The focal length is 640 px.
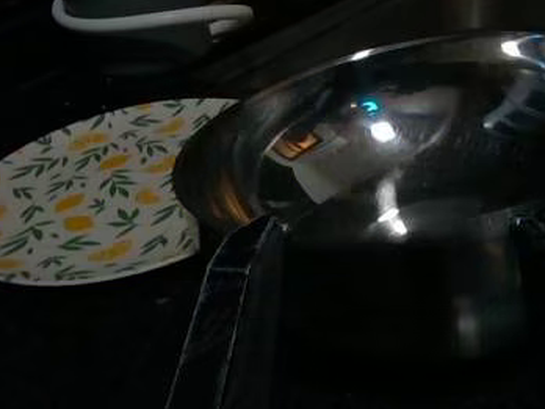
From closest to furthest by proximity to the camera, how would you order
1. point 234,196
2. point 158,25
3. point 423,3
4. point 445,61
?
point 234,196
point 445,61
point 158,25
point 423,3

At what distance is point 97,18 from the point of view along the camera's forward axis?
19.75 inches

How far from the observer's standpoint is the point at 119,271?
11.42 inches

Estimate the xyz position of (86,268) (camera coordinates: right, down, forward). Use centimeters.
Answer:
(-8.2, 2.8, 30.0)

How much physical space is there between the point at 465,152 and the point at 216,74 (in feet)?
1.103

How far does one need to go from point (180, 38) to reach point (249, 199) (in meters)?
0.319

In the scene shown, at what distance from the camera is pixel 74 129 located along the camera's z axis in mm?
433

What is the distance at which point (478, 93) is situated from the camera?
0.250 meters

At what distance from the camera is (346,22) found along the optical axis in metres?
0.679

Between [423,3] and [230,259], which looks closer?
[230,259]

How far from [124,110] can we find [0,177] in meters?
0.093

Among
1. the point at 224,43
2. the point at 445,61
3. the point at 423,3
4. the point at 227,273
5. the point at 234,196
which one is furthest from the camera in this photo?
the point at 423,3

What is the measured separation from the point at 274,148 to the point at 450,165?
0.232ft

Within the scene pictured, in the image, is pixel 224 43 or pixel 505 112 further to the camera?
pixel 224 43

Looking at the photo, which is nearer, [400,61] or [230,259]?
[230,259]

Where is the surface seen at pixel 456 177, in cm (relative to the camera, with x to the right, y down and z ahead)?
(7.2, -1.1, 24.1)

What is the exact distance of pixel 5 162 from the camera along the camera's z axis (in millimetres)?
409

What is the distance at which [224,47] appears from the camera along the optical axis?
0.564m

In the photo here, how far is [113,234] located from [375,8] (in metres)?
0.494

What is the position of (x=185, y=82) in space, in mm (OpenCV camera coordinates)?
(-67, -97, 505)

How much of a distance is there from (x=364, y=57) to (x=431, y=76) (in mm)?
30

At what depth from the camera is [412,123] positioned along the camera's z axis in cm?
25.8

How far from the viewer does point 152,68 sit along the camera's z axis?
1.717ft
